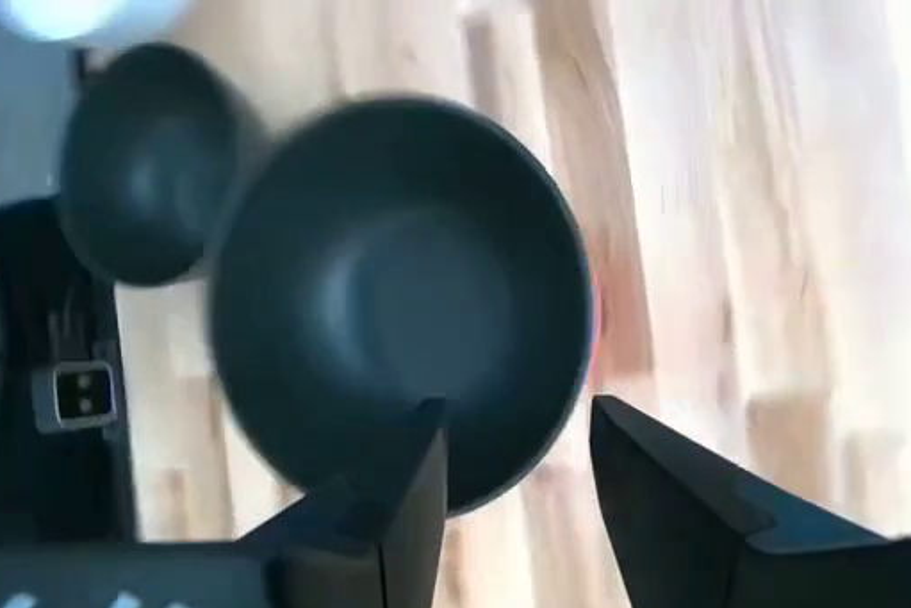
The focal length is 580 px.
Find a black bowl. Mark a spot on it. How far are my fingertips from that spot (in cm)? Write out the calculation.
Where the fingertips would meet: at (528, 421), depth ≈ 10.9 cm
Black bowl: at (164, 141), depth ≈ 39.9 cm
Forward = object depth − fingertip depth = 39.9 − 10.9 = 29.0 cm
Right of the fingertips ≈ -22.3 cm
Down from the fingertips ≈ -14.3 cm
Total distance = √(forward² + right² + down²) = √(29.0² + (-22.3)² + (-14.3)²) = 39.3 cm
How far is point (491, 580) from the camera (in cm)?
36.3
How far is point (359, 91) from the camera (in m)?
0.391
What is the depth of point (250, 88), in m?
0.421
